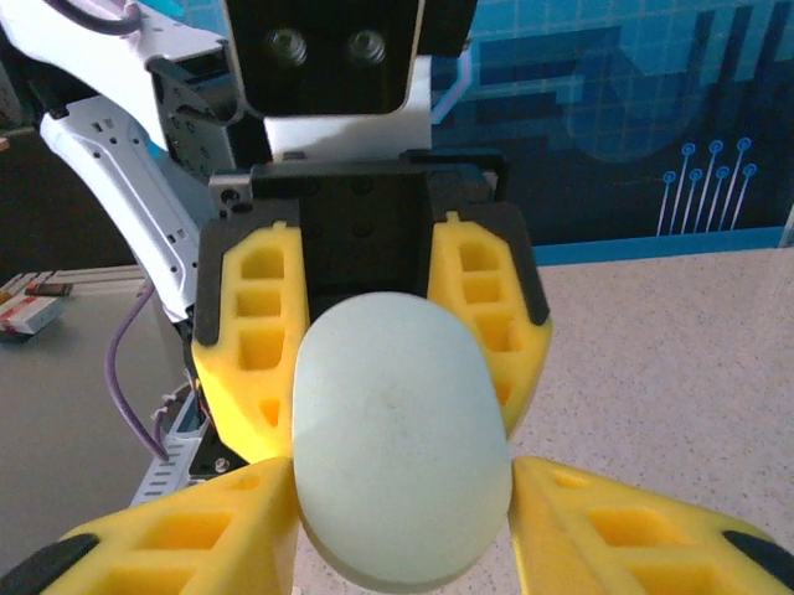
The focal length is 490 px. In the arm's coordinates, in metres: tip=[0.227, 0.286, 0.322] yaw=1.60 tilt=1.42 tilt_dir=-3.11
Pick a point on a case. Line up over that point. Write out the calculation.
Case: pixel (400, 433)
Going straight down, the gripper lands at: (406, 482)
Error right in the picture ≈ 0.000 m
Error up in the picture ≈ 0.001 m
Picture right, in the arm's axes = (cos(yaw), sin(yaw)) = (cos(1.60), sin(1.60)) = (-0.029, 1.000)
Picture up, in the arm's axes = (-sin(yaw), cos(yaw)) = (-1.000, -0.029)
Move = error right * picture right + error up * picture up = 0.000 * (-0.029, 1.000) + 0.001 * (-1.000, -0.029) = (-0.001, 0.000) m
New position = tip + move = (0.227, 0.286) + (-0.001, 0.000) = (0.226, 0.286) m
Length of the move = sqrt((-0.001)^2 + 0.000^2) = 0.001 m
Lined up already (within 0.02 m)? 0.001 < 0.02, so yes
